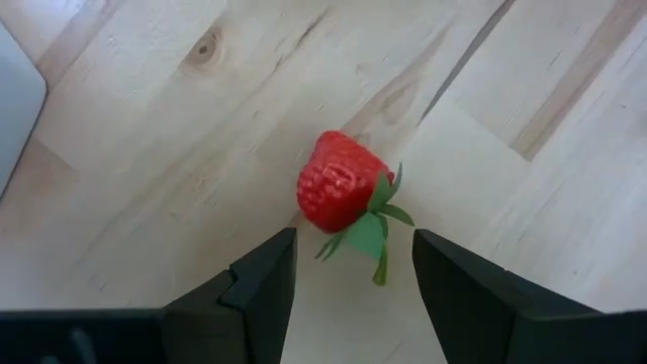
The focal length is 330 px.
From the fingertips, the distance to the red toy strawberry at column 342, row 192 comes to 21 millimetres.
